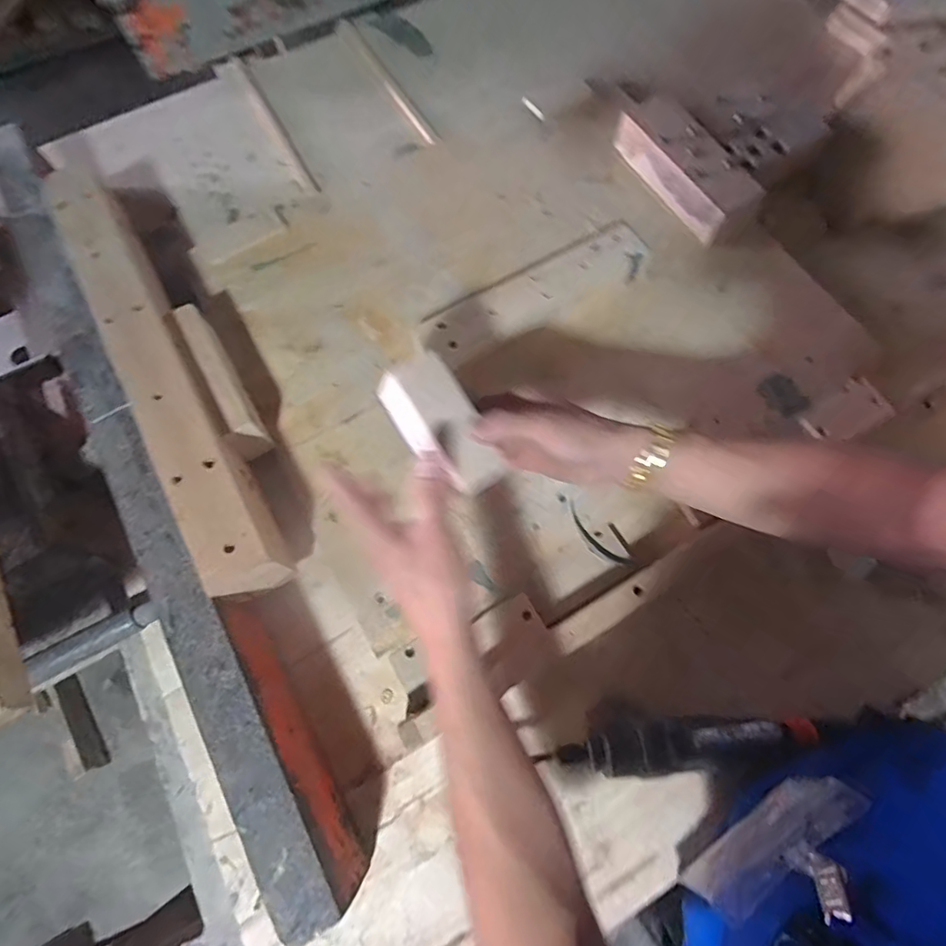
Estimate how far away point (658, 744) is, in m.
0.429
